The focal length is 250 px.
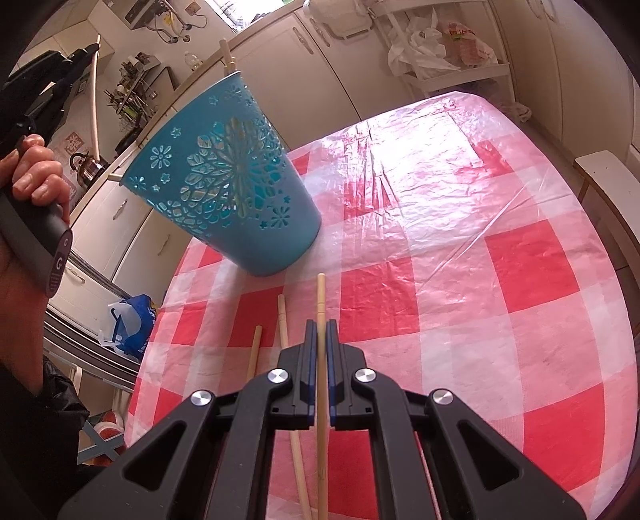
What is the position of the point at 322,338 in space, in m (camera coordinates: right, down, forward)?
(0.000, 0.036, 0.122)

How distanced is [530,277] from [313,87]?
1048 mm

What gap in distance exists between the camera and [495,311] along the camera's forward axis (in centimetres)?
11.4

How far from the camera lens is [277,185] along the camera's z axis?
0.182 meters

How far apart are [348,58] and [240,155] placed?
922 millimetres

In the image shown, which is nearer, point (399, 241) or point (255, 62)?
point (399, 241)

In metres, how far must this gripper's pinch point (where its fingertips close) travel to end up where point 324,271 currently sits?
0.080

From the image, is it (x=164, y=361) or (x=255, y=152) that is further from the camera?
(x=164, y=361)

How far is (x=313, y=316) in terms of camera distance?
0.598ft

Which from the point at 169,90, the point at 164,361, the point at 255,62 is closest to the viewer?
the point at 164,361

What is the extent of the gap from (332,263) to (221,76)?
110.2 centimetres

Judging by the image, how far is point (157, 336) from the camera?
283 millimetres

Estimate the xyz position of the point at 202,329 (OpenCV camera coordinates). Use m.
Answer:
(-0.130, 0.067, 0.242)

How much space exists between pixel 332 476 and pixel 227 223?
187 mm

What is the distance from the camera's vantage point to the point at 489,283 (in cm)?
12.5

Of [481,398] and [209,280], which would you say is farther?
[209,280]

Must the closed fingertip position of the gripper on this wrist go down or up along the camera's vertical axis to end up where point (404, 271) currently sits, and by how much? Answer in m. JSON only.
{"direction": "up", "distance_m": 0.035}

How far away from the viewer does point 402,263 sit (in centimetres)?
16.8

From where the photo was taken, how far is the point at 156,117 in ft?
2.967

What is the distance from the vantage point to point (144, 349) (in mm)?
596

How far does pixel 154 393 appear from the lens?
221 millimetres

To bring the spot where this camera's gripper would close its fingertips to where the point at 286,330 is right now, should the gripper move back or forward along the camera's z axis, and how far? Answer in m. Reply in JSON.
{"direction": "forward", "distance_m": 0.054}

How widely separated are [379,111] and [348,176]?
2.838 feet

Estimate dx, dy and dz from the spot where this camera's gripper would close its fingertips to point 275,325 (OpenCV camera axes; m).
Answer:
(-0.039, 0.011, 0.066)

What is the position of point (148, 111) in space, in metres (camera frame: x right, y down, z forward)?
(-1.236, -1.118, 1.148)

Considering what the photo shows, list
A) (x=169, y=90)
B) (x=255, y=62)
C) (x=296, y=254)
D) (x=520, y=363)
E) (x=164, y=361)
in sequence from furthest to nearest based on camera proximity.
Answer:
(x=169, y=90) > (x=255, y=62) > (x=164, y=361) > (x=296, y=254) > (x=520, y=363)

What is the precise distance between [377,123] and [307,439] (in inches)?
14.40
